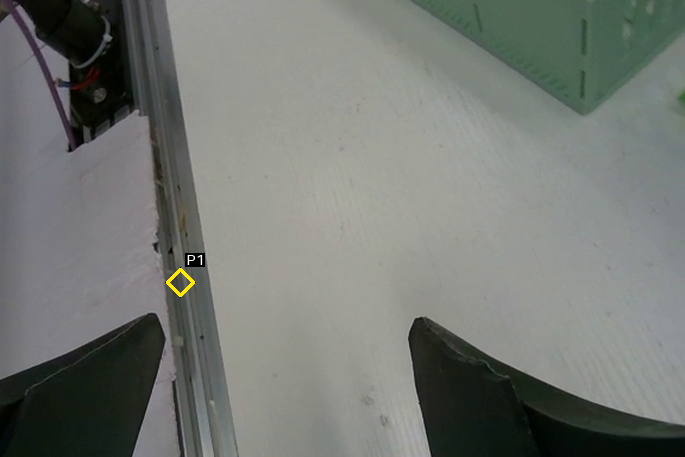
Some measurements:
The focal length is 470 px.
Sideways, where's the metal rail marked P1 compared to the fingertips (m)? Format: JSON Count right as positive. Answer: {"right_m": -0.098}
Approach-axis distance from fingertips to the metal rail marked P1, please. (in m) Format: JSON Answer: {"answer_m": 0.159}
